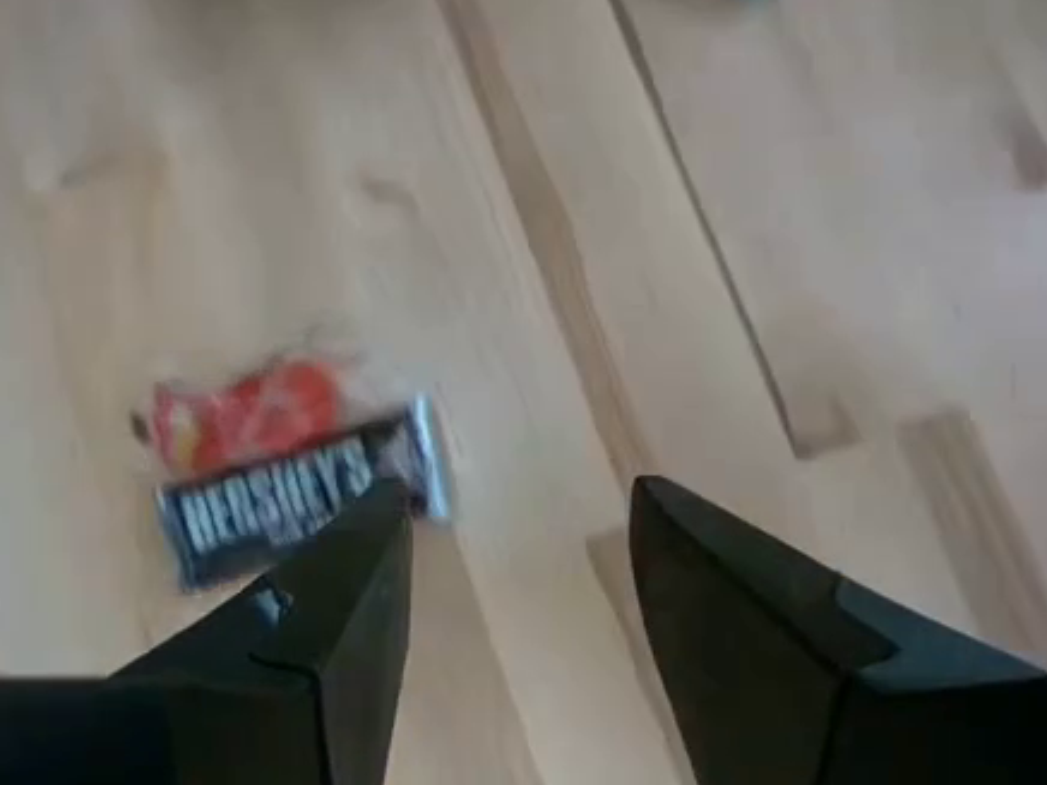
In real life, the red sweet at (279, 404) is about 5.6 centimetres long.
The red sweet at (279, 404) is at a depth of 20.5 centimetres.
